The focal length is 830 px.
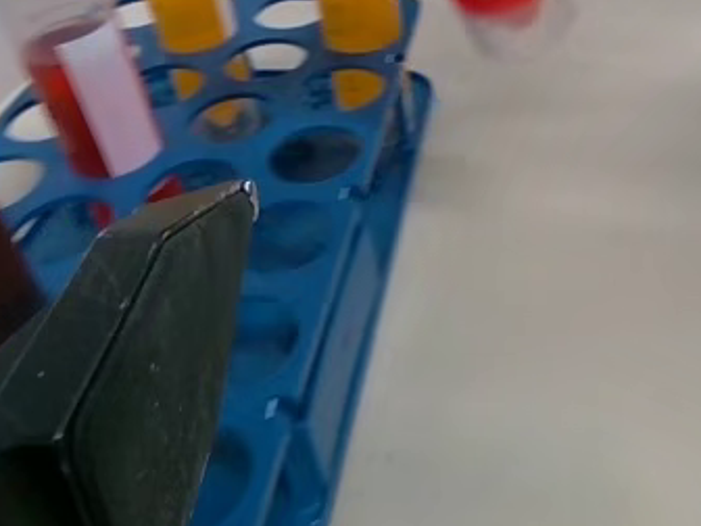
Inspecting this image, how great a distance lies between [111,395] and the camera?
6.8 centimetres

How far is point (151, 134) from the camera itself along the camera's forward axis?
0.841ft

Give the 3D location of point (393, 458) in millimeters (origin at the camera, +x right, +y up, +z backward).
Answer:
(12, -50, -220)

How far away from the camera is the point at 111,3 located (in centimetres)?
22.5

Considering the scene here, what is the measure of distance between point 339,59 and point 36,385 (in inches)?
9.35

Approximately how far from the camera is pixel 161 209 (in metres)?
0.089

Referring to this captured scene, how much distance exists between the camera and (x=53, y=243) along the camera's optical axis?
0.252 meters

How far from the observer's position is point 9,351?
0.228 ft

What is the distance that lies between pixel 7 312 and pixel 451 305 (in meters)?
0.120

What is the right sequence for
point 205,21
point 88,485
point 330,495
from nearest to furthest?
point 88,485
point 330,495
point 205,21

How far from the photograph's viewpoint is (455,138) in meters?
0.314

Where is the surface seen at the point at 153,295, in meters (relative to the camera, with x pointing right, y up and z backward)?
(-0.017, -0.003, -0.075)

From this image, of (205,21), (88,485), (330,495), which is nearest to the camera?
(88,485)

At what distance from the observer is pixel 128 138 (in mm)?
251

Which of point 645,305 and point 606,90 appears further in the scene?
point 606,90

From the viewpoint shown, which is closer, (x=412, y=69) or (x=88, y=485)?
(x=88, y=485)

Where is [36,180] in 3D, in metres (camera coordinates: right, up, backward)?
(-0.097, 0.026, -0.271)

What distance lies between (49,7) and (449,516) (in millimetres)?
161

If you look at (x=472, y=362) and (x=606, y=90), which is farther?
(x=606, y=90)

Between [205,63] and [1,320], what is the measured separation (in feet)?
0.418

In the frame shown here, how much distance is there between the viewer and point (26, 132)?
0.953 feet

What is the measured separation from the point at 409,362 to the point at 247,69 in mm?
129
